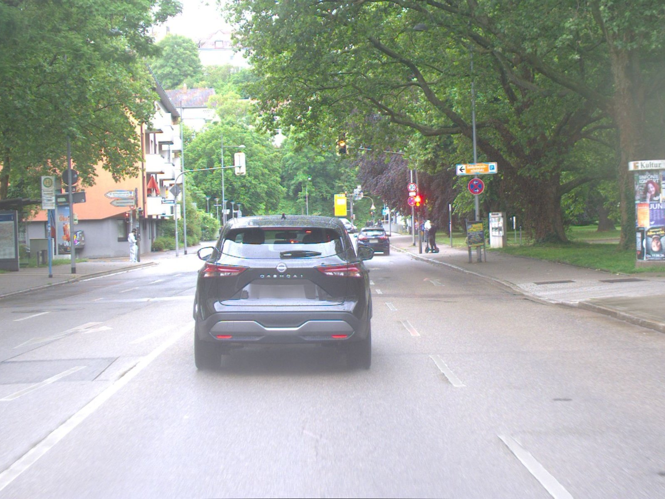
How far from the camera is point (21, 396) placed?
12656mm

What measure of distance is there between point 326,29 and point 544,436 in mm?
40116

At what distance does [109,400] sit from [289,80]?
51273mm

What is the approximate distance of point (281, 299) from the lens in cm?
1364

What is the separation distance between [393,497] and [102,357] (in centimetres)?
867

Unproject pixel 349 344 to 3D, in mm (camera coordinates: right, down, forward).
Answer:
(165, 906, 13708)

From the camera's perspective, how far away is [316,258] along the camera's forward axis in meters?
13.7

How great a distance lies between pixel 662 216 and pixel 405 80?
83.0 ft

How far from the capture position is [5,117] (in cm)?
5235

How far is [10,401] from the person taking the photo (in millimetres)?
12426

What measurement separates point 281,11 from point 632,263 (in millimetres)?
17840

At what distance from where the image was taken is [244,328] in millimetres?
13619

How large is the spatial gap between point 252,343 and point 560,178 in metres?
50.1

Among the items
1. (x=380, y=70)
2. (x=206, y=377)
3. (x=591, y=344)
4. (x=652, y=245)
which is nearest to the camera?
(x=206, y=377)

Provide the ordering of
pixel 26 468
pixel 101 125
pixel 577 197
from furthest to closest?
pixel 577 197, pixel 101 125, pixel 26 468

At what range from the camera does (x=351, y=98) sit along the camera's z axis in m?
64.5

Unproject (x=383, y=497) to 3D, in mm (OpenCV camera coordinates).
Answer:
(292, 1410, 8172)

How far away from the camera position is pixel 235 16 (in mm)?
57850

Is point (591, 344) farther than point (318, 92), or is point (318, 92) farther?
point (318, 92)

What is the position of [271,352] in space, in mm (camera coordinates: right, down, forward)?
(-588, 993, 13752)

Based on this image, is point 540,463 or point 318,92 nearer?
point 540,463

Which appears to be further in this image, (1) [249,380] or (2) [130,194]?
(2) [130,194]

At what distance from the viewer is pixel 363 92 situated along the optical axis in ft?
212
